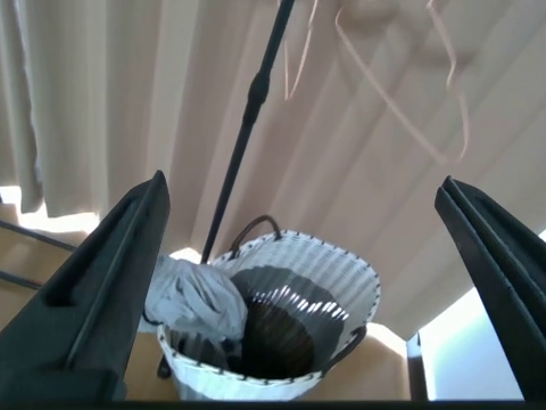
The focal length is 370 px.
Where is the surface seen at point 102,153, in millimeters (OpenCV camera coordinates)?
(-463, -141, 1021)

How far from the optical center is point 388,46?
727mm

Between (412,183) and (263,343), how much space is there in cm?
62.8

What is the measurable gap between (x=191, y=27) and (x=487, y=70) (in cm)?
59.5

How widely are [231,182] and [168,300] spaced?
264 mm

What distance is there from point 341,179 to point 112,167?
2.109 feet

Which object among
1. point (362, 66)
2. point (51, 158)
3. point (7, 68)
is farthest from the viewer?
point (51, 158)

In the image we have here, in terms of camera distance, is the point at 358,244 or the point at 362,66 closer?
the point at 362,66

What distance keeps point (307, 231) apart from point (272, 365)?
0.40 meters

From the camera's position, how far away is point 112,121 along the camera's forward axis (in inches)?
37.53

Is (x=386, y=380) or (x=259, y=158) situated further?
(x=386, y=380)

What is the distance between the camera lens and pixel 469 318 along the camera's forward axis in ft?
3.68

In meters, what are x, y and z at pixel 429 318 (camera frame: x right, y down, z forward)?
(0.542, 0.391, 1.270)

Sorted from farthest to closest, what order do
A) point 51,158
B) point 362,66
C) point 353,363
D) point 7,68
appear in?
point 353,363 → point 51,158 → point 7,68 → point 362,66

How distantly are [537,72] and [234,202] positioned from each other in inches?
30.17

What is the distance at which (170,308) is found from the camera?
669mm

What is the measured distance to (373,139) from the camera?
86.5 centimetres

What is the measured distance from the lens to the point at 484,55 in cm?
70.6

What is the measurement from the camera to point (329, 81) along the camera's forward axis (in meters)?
0.80

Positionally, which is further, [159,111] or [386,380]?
[386,380]

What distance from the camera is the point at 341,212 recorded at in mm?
1030

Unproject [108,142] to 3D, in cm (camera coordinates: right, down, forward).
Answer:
(-43.6, -16.5, 99.5)

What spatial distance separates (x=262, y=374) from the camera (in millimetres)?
1061
